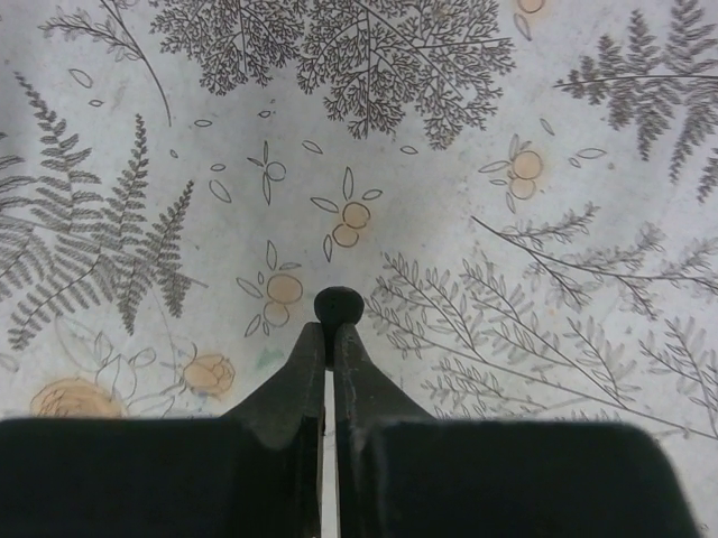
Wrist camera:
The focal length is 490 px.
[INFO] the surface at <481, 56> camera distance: 16.3 centimeters
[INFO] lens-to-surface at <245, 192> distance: 16.8 centimeters
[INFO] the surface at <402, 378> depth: 18.2 centimeters
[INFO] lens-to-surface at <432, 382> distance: 18.3 centimeters
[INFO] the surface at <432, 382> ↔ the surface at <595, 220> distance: 8.2 centimeters
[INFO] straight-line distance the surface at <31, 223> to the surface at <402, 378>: 14.6 centimeters
